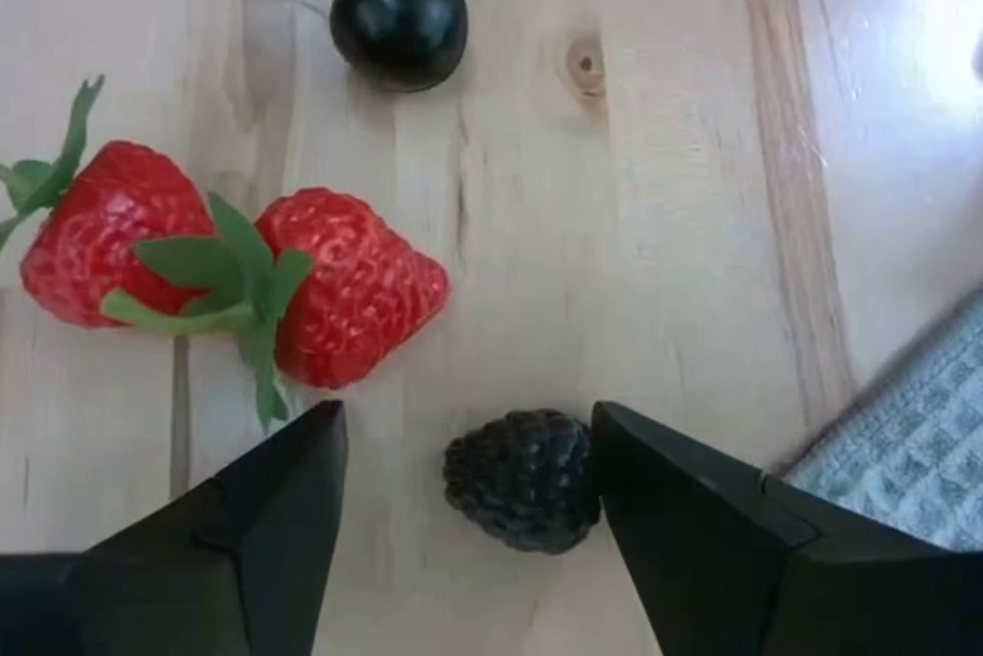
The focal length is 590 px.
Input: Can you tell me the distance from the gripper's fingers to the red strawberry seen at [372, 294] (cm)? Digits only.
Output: 3.5
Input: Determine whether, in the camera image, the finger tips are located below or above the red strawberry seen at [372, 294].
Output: below
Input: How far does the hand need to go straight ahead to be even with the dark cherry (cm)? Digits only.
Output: 2.2
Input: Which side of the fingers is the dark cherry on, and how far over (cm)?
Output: left by 1.6
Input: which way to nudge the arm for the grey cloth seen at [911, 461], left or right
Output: right
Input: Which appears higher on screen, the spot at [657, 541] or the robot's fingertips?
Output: the robot's fingertips
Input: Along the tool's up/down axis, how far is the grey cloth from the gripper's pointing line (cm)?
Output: down by 0.6
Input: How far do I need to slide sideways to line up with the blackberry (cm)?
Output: right by 0.5
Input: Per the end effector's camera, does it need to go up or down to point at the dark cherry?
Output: up
